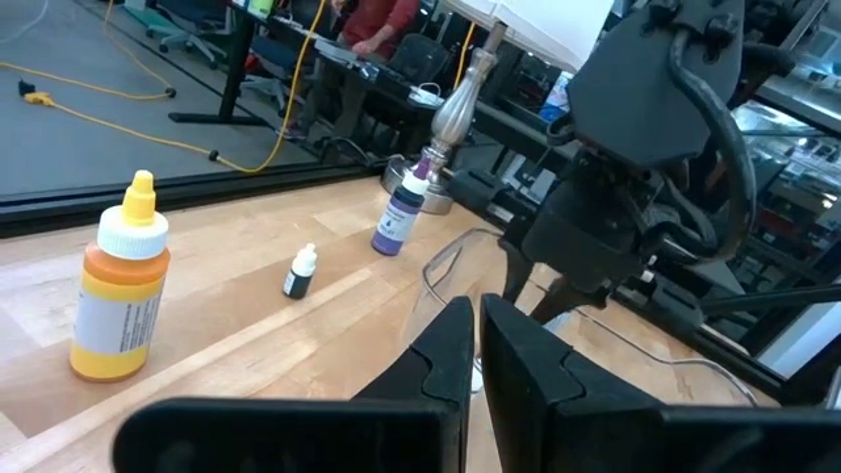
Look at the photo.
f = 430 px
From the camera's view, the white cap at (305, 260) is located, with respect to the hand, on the left.
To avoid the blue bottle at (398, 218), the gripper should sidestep right.
